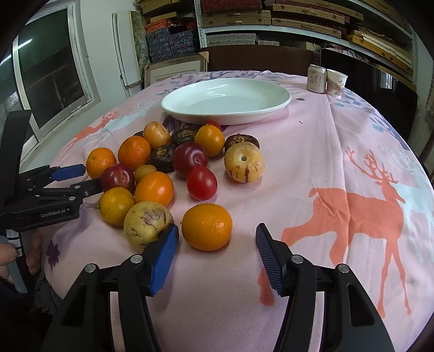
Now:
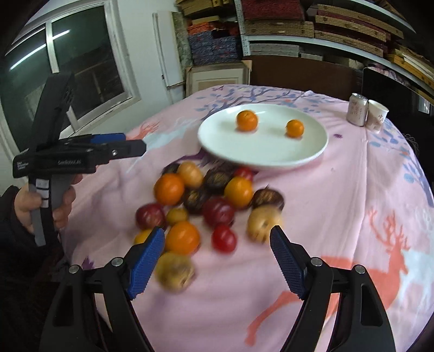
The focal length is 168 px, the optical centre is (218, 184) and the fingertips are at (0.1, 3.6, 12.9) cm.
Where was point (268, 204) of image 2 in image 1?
[243, 142]
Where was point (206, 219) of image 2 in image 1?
[178, 170]
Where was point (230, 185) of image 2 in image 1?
[200, 132]
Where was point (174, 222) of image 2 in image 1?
[142, 176]
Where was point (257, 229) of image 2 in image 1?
[237, 163]
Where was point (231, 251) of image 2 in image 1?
[212, 192]
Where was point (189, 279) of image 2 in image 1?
[166, 229]
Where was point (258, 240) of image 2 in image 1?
[240, 176]
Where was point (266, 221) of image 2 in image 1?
[244, 155]
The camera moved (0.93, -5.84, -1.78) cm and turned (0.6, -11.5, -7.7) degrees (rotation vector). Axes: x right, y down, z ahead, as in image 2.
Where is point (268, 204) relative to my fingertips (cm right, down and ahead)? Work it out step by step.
Match in image 1: (243, 142)
Lens distortion: small
With the camera's turn undone = (243, 142) rotated by (-0.6, 11.5, 7.7) degrees = (285, 148)
Parallax in y = 148 - 204 = -56 px
Pixels from centre = 148 - 184 = -36 px
Depth = (focal length × move down - pixels from centre × move ahead) / parallax = (168 × (-5.84) - (-36) × (-1.78)) / (-56) = (-981.12 - 64.08) / (-56) = -1045.2 / (-56) = 18.7 cm
Right of the camera ≈ 5.9 cm
Down from the camera ≈ 2.3 cm
Offset = (right, down, depth) - fingertips = (5.9, 2.3, 18.7) - (0.1, 3.6, 12.9) = (5.8, -1.3, 5.8) cm
Between the fingers? no
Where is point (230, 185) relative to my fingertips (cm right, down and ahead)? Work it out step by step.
Match in image 1: (200, 132)
Lens distortion: small
With the camera's turn undone = (200, 132) rotated by (-0.6, 11.5, 7.7) degrees = (241, 134)
Parallax in y = 134 - 185 = -51 px
Pixels from centre = 134 - 184 = -50 px
Depth = (focal length × move down - pixels from centre × move ahead) / parallax = (168 × (-5.84) - (-50) × (-1.78)) / (-51) = (-981.12 - 89) / (-51) = -1070.12 / (-51) = 21.0 cm
Right of the camera ≈ 1.6 cm
Down from the camera ≈ 0.0 cm
Offset = (right, down, depth) - fingertips = (1.6, 0.0, 21.0) - (0.1, 3.6, 12.9) = (1.5, -3.6, 8.1) cm
Between the fingers? no
